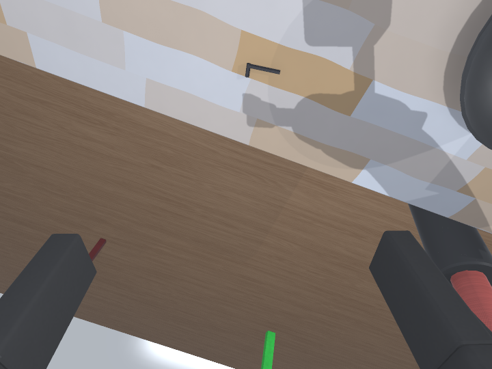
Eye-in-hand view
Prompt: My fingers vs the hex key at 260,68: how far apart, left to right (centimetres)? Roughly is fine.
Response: 3 centimetres to the right, more or less.

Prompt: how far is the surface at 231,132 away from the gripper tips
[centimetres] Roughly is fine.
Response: Approximately 29 centimetres.

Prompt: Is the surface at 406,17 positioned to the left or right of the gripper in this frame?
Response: For the surface at 406,17, it's right.

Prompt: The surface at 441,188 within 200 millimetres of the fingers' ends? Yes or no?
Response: no

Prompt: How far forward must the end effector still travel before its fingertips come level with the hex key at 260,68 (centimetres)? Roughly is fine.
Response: Approx. 26 centimetres.

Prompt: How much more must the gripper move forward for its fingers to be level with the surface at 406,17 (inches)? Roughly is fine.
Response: Approximately 9 inches.

